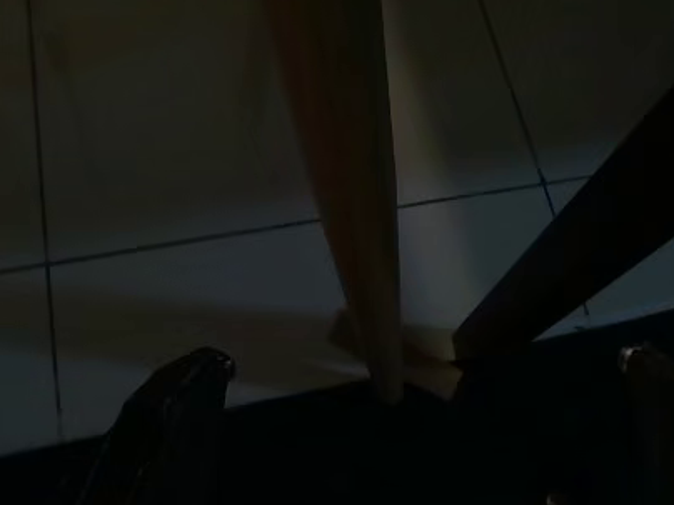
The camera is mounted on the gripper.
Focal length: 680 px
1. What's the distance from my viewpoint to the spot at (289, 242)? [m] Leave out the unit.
0.759
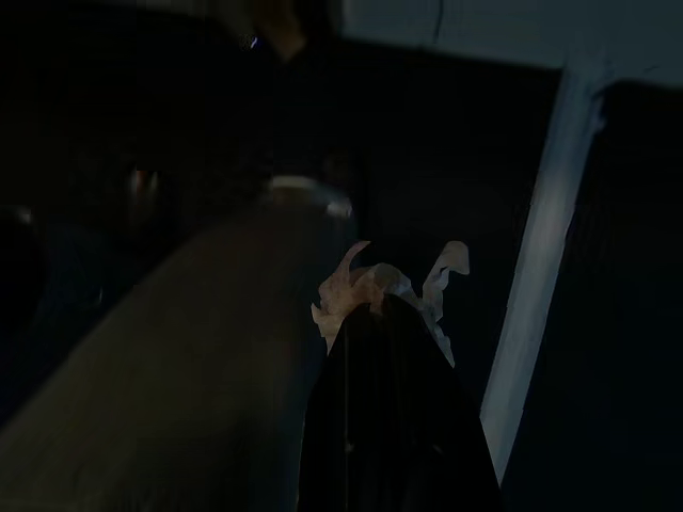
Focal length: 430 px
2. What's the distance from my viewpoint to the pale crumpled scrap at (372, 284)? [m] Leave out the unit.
0.110
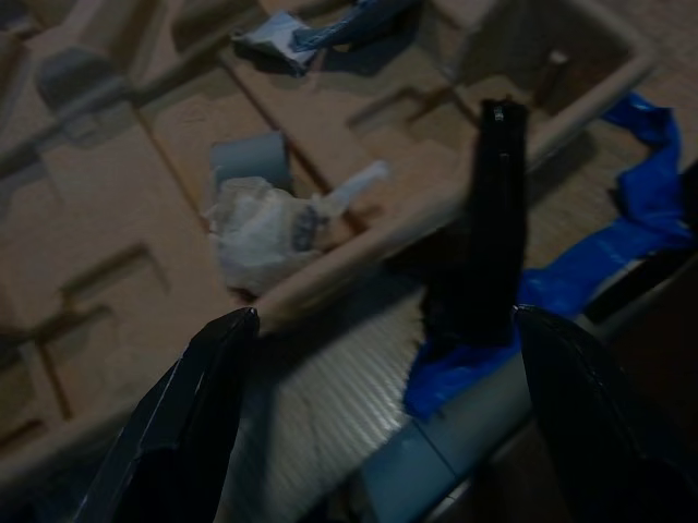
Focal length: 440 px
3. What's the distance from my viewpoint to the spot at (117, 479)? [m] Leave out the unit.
0.060
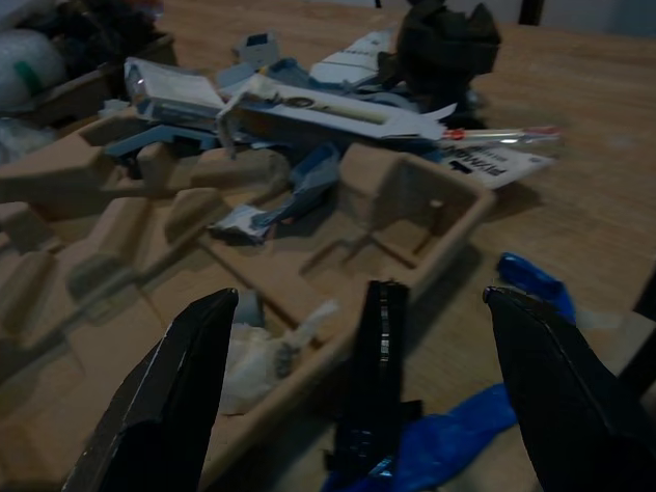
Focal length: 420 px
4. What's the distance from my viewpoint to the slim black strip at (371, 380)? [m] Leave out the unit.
0.151
